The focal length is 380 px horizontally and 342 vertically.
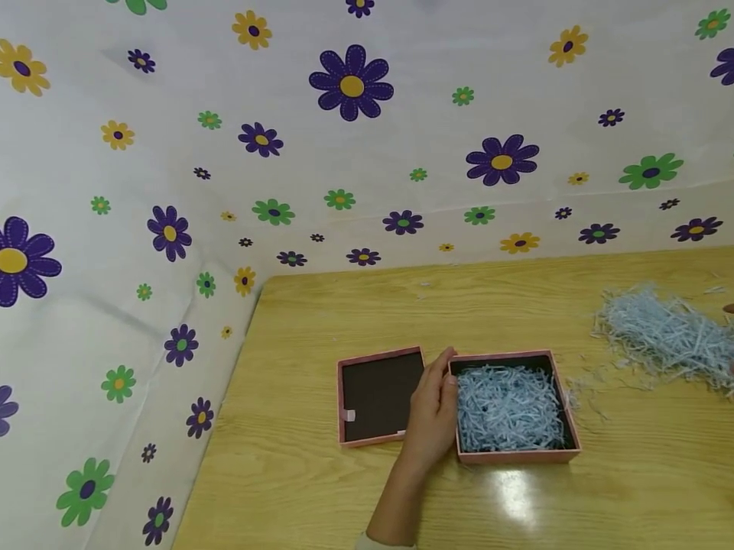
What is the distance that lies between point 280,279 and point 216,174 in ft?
1.025

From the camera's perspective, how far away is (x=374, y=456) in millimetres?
571

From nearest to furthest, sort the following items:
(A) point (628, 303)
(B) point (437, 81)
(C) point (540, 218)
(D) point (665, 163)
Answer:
1. (B) point (437, 81)
2. (D) point (665, 163)
3. (A) point (628, 303)
4. (C) point (540, 218)

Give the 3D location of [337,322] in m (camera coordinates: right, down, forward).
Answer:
(-0.056, 0.102, 0.738)

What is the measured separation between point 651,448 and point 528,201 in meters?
0.419

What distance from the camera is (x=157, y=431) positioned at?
56.2 centimetres

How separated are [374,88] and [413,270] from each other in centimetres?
41.1

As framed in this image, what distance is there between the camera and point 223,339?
724mm

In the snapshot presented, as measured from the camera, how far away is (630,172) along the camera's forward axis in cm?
51.6

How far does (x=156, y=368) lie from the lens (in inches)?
22.55

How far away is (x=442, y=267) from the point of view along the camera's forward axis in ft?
2.505

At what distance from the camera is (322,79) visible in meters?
0.449

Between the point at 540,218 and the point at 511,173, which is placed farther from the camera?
the point at 540,218

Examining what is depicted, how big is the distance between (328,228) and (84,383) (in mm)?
428

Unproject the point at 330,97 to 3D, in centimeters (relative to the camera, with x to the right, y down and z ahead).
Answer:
(-4.5, -24.4, 46.7)

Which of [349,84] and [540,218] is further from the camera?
[540,218]

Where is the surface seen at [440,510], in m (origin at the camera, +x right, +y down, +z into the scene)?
(0.100, 0.359, 0.510)

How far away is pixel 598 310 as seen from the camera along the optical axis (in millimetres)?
610

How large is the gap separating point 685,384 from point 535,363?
203 mm

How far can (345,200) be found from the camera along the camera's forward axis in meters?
0.629

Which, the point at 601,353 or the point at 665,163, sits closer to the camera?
the point at 665,163

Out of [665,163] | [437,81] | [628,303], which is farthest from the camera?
[628,303]

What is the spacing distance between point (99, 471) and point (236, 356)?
31.0cm
